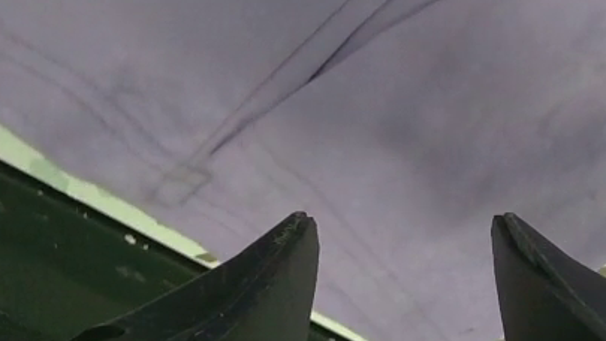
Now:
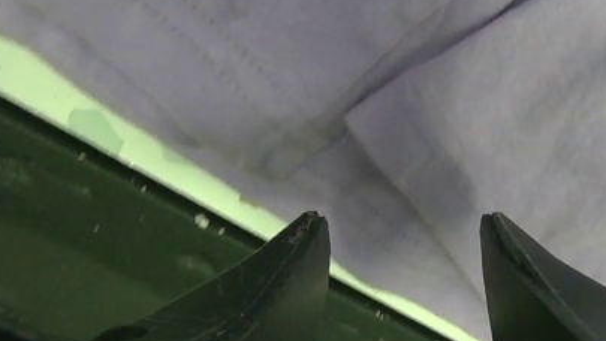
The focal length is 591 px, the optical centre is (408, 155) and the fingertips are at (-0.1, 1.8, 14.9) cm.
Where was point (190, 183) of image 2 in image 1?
[119, 211]
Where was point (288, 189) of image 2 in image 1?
[186, 214]
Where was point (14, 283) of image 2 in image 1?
[2, 287]
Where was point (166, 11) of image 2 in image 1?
[78, 91]
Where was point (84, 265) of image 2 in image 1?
[51, 273]
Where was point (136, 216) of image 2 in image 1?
[83, 236]
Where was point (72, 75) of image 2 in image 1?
[23, 137]
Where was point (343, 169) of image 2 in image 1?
[227, 197]
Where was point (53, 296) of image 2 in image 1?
[30, 298]
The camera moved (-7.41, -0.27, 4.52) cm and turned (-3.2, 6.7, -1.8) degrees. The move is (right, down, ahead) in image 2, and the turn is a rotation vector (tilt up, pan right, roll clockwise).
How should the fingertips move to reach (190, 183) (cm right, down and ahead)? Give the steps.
Match in image 1: (119, 211)
Lens distortion: small
Without the rotation = (119, 211) rotated by (3.2, -6.7, 1.8) degrees = (28, 170)
Parallax in x = 28 - 190 = -162 px
Pixels from centre = 28 - 408 = -380 px
Depth = (focal length * move right - pixels from centre * move ahead) / parallax = (591 * (-7.41) - (-380) * 4.52) / (-162) = (-4379.31 - (-1717.6)) / (-162) = -2661.71 / (-162) = 16.4 cm
Right of the camera = (x - centre x) * depth / focal length = (190 - 408) * 16.4 / 591 = -6.0 cm
Down from the camera = (y - centre y) * depth / focal length = (183 - 155) * 16.4 / 591 = 0.8 cm
From the fingertips = (right, down, depth) - fingertips = (-6.0, 0.8, 16.4) - (-0.1, 1.8, 14.9) = (-5.9, -1.0, 1.5) cm
Is that point where the fingertips would close? no
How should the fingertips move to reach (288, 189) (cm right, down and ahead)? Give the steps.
Match in image 1: (186, 214)
Lens distortion: small
Without the rotation = (186, 214) rotated by (3.2, -6.7, 1.8) degrees = (103, 175)
Parallax in x = 103 - 288 = -185 px
Pixels from centre = 103 - 408 = -305 px
Depth = (focal length * move right - pixels from centre * move ahead) / parallax = (591 * (-7.41) - (-305) * 4.52) / (-185) = (-4379.31 - (-1378.6)) / (-185) = -3000.71 / (-185) = 16.2 cm
Right of the camera = (x - centre x) * depth / focal length = (288 - 408) * 16.2 / 591 = -3.3 cm
Down from the camera = (y - centre y) * depth / focal length = (189 - 155) * 16.2 / 591 = 0.9 cm
From the fingertips = (right, down, depth) - fingertips = (-3.3, 0.9, 16.2) - (-0.1, 1.8, 14.9) = (-3.2, -0.9, 1.3) cm
Is that point where the fingertips would close? maybe
